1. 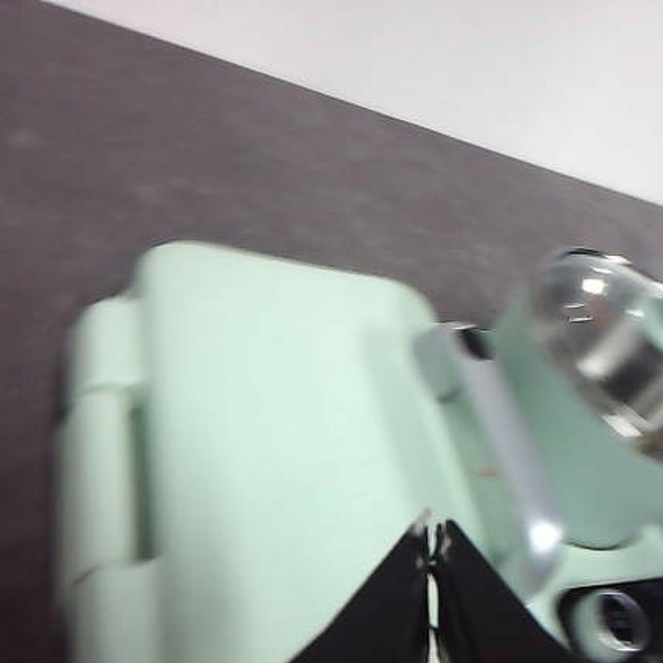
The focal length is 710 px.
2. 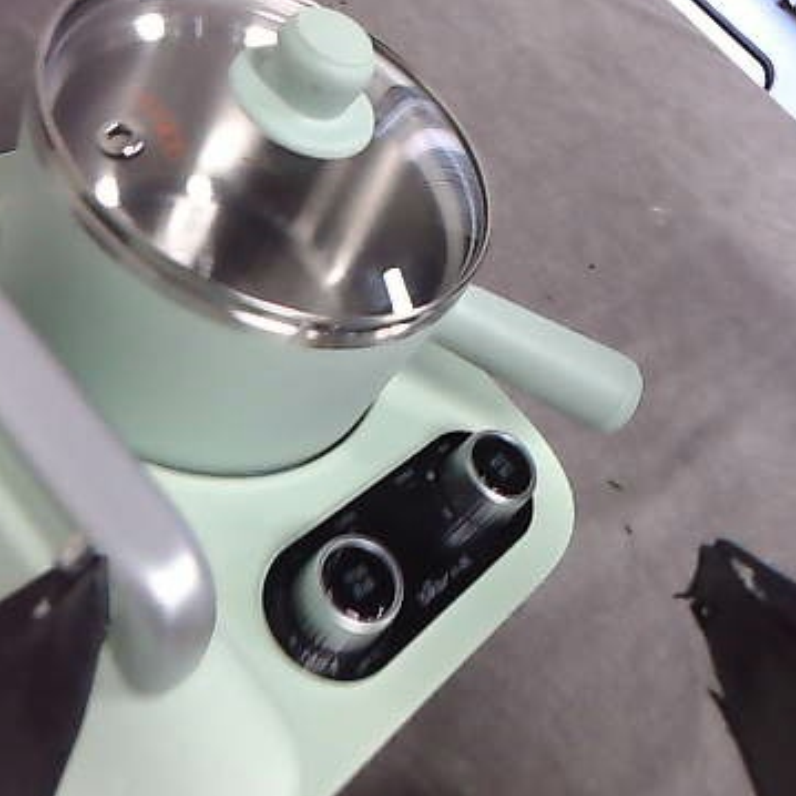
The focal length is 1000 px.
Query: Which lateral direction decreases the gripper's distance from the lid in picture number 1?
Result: Right.
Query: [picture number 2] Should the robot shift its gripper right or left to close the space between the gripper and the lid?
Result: Left.
